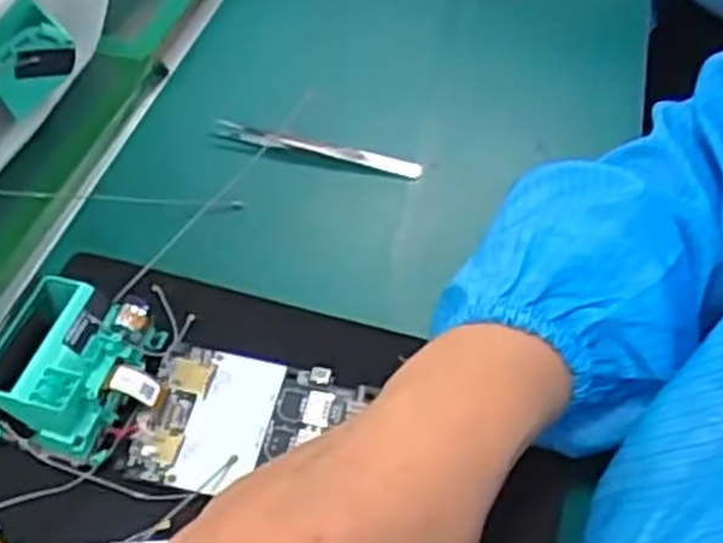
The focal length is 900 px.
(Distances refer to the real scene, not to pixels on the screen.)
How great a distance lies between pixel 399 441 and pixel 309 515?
0.040 metres

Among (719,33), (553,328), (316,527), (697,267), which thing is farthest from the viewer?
(719,33)

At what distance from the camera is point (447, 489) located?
27.3 cm

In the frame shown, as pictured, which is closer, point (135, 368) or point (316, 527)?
point (316, 527)

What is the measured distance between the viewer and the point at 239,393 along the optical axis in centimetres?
38.1

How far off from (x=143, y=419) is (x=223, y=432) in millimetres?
33

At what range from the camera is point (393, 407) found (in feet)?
0.969

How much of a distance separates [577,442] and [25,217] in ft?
0.958

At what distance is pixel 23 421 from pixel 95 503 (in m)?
0.042

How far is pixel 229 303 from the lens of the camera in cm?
42.2

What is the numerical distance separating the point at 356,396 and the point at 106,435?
0.343 ft

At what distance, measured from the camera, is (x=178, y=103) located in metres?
0.727

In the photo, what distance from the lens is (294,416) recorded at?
375mm

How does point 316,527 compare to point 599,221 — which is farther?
point 599,221

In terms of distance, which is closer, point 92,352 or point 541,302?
point 541,302

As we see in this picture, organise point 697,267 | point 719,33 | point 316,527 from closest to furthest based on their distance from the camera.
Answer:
point 316,527 → point 697,267 → point 719,33

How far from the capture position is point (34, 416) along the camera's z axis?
0.340m

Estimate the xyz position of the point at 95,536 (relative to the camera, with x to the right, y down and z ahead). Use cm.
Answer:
(-9.9, 9.9, 33.3)

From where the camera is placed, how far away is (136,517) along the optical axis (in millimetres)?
341

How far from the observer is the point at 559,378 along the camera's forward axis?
31.1 cm

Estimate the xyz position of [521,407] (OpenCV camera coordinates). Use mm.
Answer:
(53, 45, 300)

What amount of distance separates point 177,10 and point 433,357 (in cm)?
40.1

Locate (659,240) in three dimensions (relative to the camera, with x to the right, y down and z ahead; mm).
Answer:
(111, -11, 338)
